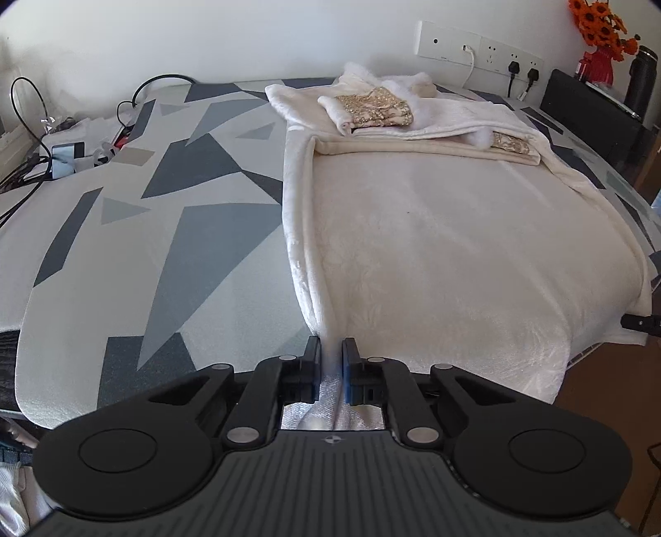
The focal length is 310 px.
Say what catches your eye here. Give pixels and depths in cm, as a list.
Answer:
- ironing board [165,231]: 23.6 cm

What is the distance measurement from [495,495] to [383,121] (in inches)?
13.89

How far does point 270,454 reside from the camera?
55mm

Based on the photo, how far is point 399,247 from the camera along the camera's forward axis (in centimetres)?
22.4

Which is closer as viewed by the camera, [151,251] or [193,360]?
[193,360]

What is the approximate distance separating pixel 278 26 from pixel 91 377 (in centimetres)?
62.5

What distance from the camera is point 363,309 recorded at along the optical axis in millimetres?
189

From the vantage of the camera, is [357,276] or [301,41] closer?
[357,276]

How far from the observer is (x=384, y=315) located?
18.6 cm

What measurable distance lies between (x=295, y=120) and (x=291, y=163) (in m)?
0.117

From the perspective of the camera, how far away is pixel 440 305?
19.3 centimetres

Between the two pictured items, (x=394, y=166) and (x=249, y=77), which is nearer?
(x=394, y=166)

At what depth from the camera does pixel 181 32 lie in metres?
0.397

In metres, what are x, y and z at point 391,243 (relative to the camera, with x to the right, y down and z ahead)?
(0.044, -0.022, 0.226)

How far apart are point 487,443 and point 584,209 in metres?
0.414

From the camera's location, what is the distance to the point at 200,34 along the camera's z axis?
414 millimetres

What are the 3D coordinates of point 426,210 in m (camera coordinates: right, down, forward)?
(0.083, -0.055, 0.257)

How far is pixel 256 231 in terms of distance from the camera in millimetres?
238
